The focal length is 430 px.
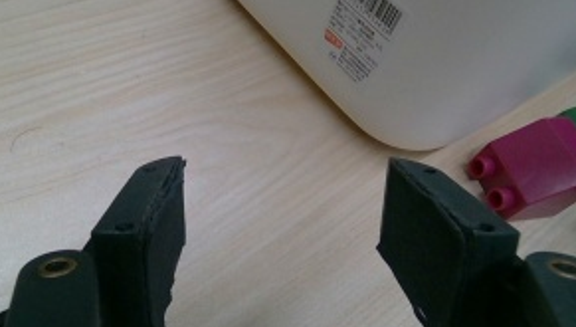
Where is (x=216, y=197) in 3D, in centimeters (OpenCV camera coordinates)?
(-2.7, 1.3, 16.0)

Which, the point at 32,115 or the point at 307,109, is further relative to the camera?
the point at 307,109

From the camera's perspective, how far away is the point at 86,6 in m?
0.202

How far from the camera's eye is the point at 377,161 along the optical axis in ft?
0.628

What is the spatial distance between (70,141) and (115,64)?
0.151 ft

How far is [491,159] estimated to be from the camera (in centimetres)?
19.1

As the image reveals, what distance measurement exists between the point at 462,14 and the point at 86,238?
0.458 ft

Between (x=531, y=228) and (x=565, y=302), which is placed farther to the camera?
(x=531, y=228)

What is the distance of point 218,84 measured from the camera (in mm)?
195

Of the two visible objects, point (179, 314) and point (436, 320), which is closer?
point (436, 320)

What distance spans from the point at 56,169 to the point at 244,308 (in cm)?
8.5

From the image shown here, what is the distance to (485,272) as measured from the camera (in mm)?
76

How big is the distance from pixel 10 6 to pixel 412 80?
183 mm

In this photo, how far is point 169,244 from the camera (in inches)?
3.32

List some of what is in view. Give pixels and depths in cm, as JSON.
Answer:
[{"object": "smooth white bin", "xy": [464, 12], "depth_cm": 13.5}]

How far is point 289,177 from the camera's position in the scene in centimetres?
17.4

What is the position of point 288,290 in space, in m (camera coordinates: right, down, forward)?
(0.000, 0.043, 0.147)

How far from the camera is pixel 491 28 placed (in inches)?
5.42
